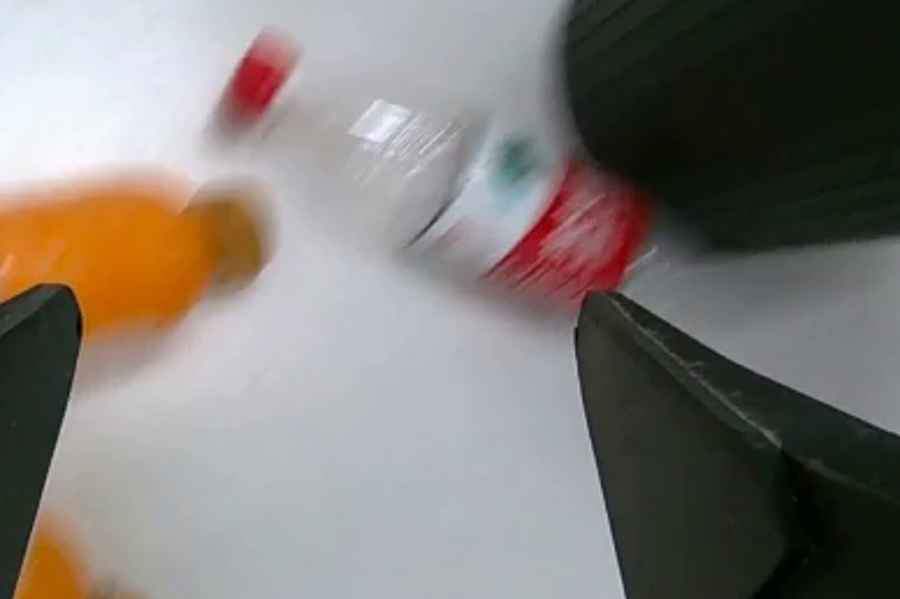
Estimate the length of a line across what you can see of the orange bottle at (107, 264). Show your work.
Actual size ≈ 5.2 cm
Endpoints: (99, 182), (114, 327)
Size in the image = √((114 - 99)² + (327 - 182)²) = 146 px
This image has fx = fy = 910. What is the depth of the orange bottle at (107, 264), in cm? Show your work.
Depth = focal length × actual size / size in the image = 910 × 5.2 / 146 = 32.4 cm
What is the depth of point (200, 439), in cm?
37.9
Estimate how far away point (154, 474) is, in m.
0.370
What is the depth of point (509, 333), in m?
0.434
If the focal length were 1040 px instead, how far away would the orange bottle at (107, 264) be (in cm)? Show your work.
Depth = focal length × actual size / size in the image = 1040 × 5.2 / 146 = 37.0 cm
